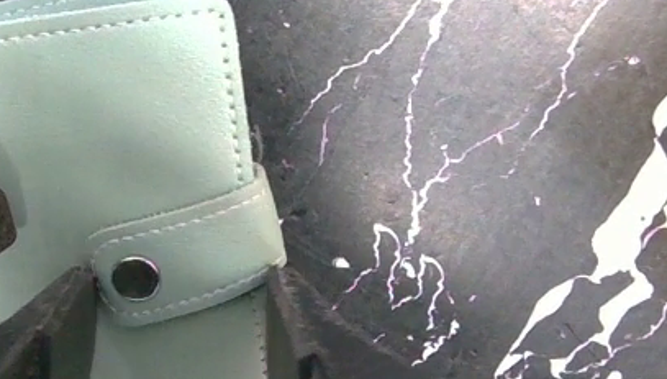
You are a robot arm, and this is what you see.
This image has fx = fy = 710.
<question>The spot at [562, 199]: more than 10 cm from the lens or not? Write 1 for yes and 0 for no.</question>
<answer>1</answer>
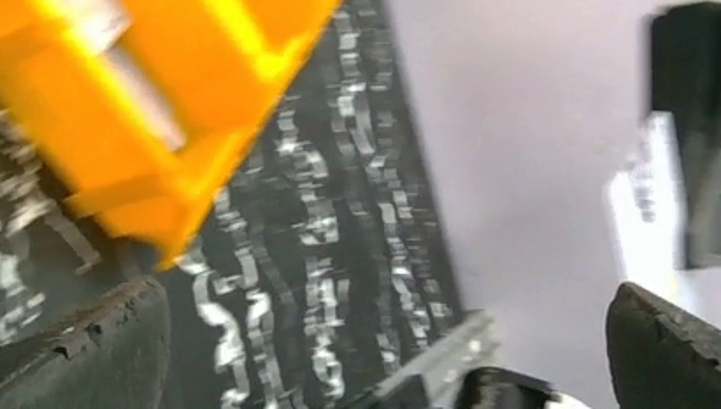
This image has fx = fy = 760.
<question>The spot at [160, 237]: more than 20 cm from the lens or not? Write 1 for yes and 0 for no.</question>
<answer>1</answer>
